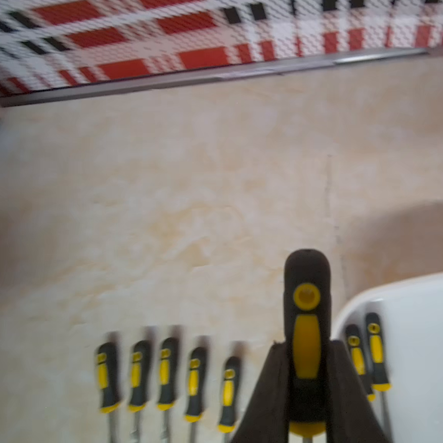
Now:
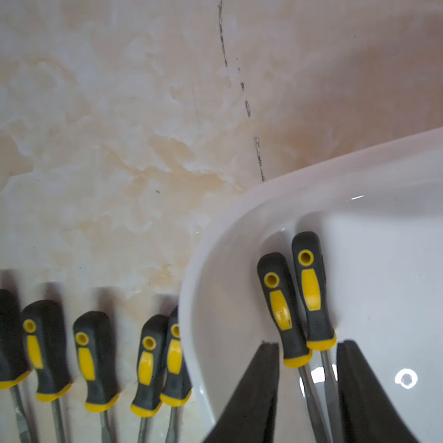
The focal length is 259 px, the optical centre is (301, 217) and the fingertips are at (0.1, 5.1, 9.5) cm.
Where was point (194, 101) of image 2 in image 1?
[308, 233]
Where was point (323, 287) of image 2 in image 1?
[383, 348]
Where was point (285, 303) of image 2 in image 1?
[361, 356]
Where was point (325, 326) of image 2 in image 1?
[383, 374]
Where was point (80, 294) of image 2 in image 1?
[222, 344]
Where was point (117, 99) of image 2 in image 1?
[265, 229]
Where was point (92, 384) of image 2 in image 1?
[226, 409]
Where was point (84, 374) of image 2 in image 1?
[223, 401]
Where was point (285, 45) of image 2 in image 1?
[360, 209]
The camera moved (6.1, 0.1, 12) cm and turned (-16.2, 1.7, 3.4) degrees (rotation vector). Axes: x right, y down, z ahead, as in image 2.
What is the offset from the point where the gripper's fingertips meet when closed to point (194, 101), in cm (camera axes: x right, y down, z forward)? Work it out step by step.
In image 1: (308, 233)
Lens distortion: small
With the camera's turn undone = (308, 233) rotated by (16.2, -1.7, -3.4) degrees = (299, 159)
Shift in x = 299 - 194 = 105 px
Pixels from centre = 299 - 301 = -2 px
Depth = (focal length · move right - pixels from centre · move ahead) / shift = (259 · 6.1 - (-2) · 12) / 105 = (1579.9 - (-24)) / 105 = 1603.9 / 105 = 15.3 cm
Right of the camera ≈ -6.3 cm
Down from the camera ≈ -6.4 cm
From the fingertips = (right, down, depth) - fingertips = (-6.3, -6.4, 15.3) - (0.1, 5.1, 9.5) = (-6.4, -11.5, 5.8) cm
Would closing now pinch that exact spot? no
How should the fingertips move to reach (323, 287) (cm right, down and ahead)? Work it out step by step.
In image 1: (383, 348)
Lens distortion: small
With the camera's turn undone = (383, 348) rotated by (16.2, -1.7, -3.4) degrees = (372, 261)
Shift in x = 372 - 323 = 49 px
Pixels from centre = 372 - 301 = 71 px
Depth = (focal length · move right - pixels from centre · move ahead) / shift = (259 · 6.1 - 71 · 12) / 49 = (1579.9 - 852) / 49 = 727.9 / 49 = 14.9 cm
Right of the camera ≈ 1.3 cm
Down from the camera ≈ 3.7 cm
From the fingertips = (right, down, depth) - fingertips = (1.3, 3.7, 14.9) - (0.1, 5.1, 9.5) = (1.2, -1.4, 5.4) cm
Would closing now pinch that exact spot? no
